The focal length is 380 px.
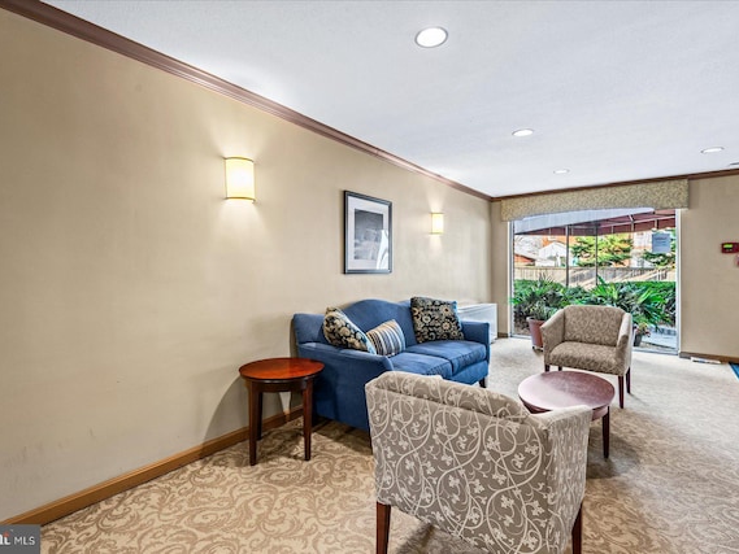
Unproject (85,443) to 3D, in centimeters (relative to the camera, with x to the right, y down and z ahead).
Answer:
(-145, 85, 192)

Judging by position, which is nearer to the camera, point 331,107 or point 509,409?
point 509,409

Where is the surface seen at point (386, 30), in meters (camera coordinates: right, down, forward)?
(0.08, -1.25, 1.92)

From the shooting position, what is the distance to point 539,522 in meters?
1.15

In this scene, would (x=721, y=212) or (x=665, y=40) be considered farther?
(x=721, y=212)

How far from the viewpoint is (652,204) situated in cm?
502

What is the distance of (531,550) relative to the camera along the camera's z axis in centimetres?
118

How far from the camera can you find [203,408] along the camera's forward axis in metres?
2.42

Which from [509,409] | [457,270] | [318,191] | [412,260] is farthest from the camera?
[457,270]

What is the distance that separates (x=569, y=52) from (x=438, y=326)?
97.6 inches

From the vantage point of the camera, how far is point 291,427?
9.46 feet

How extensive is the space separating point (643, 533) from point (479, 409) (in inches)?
50.9

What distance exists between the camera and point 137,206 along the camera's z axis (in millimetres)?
2121

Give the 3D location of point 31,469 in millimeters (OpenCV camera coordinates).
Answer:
(-1569, 893, 1752)

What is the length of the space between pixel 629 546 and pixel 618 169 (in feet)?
14.0

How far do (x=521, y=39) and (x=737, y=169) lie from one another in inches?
175

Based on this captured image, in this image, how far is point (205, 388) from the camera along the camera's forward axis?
2.44m

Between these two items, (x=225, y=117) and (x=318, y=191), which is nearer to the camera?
(x=225, y=117)

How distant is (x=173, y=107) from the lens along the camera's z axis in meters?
2.28

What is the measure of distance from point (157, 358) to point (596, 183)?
5703 mm

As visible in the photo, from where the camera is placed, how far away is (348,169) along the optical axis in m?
3.54

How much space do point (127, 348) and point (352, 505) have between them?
4.83 feet

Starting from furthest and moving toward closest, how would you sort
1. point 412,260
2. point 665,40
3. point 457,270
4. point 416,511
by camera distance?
point 457,270
point 412,260
point 665,40
point 416,511
